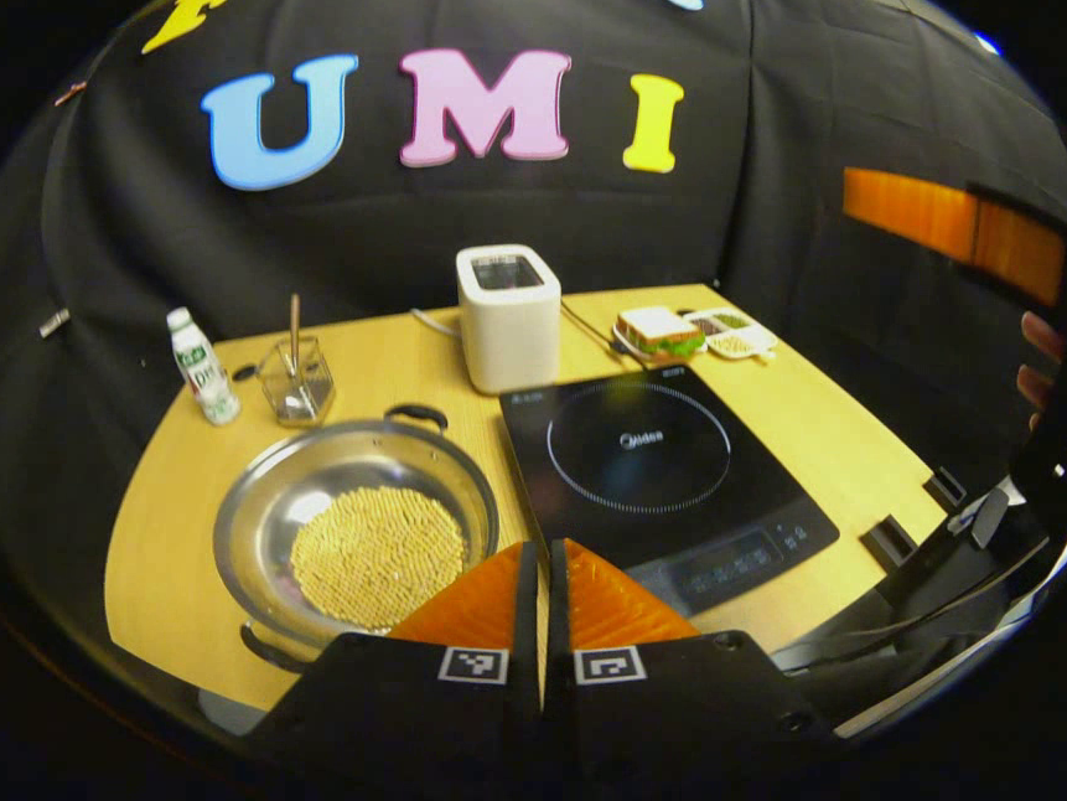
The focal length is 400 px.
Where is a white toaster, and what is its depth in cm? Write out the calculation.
Position in the image: (509, 319)
Endpoints: (459, 323), (561, 314)
Span in the image = √((561 − 459)² + (323 − 314)²) = 102 px
Real span ≈ 12.9 cm
Depth = focal length × real span ÷ span in the image = 400 × 12.9 ÷ 102 = 50.6 cm
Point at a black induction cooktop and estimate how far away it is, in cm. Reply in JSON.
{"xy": [662, 468], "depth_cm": 36.3}
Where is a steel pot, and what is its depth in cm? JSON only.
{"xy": [356, 527], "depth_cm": 33.6}
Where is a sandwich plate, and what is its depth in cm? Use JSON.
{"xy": [662, 334], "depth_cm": 59.6}
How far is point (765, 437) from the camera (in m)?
0.453
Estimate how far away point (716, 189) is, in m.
0.908
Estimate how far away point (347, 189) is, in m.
0.664
